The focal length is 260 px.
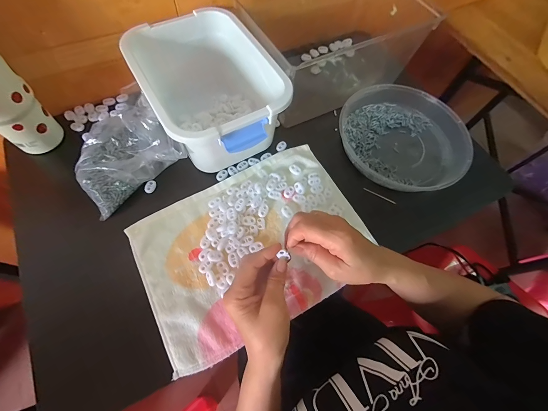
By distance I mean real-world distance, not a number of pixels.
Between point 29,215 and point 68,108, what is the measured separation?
0.689 feet

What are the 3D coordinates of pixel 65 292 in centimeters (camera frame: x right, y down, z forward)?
(-33.5, 13.9, 40.6)

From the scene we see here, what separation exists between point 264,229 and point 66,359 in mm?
335

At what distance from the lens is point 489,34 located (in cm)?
71.0

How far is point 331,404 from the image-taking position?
0.269m

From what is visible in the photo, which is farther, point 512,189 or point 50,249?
point 512,189

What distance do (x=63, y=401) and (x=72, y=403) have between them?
13mm

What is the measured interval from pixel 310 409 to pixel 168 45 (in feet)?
1.846

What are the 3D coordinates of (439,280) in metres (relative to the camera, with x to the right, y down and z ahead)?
(0.217, 0.098, 0.338)

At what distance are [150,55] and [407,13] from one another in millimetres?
468

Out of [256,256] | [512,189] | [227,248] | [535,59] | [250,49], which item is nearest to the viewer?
[256,256]

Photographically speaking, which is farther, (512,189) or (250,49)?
(512,189)

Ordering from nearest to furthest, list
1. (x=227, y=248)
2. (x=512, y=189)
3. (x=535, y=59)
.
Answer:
(x=227, y=248) → (x=535, y=59) → (x=512, y=189)

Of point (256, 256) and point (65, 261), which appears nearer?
point (256, 256)

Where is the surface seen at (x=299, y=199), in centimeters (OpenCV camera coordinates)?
(4.2, -1.1, 42.3)

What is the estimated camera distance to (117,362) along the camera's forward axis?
0.420 meters

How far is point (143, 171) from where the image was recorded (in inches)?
15.81

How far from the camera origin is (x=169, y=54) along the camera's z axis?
44.4 centimetres

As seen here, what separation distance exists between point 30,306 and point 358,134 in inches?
23.18

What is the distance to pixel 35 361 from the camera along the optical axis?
0.322m

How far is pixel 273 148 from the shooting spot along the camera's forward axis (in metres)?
0.470

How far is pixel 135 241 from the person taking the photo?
38.1 centimetres

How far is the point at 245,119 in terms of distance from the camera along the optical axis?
34.9 centimetres
